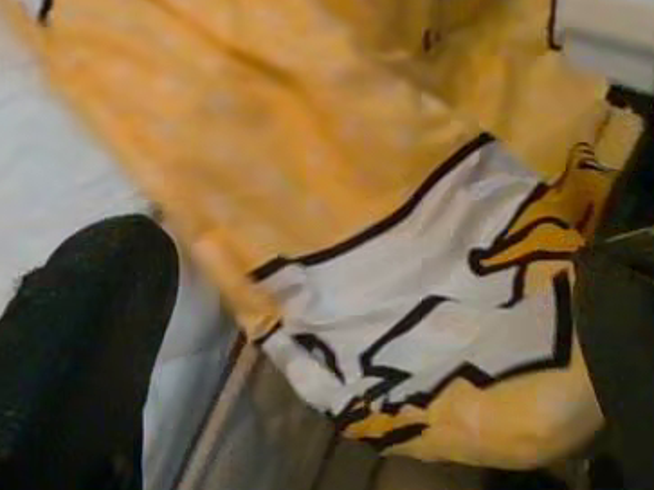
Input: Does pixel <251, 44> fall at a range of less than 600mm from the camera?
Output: Yes
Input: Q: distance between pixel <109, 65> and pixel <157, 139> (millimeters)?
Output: 47mm
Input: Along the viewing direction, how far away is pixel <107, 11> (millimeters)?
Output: 346mm
